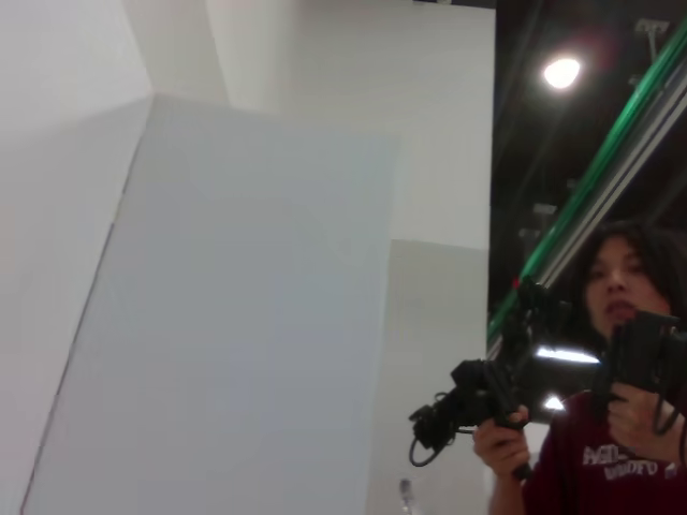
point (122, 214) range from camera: 0.91 m
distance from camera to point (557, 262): 4.84 m
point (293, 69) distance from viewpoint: 2.31 m
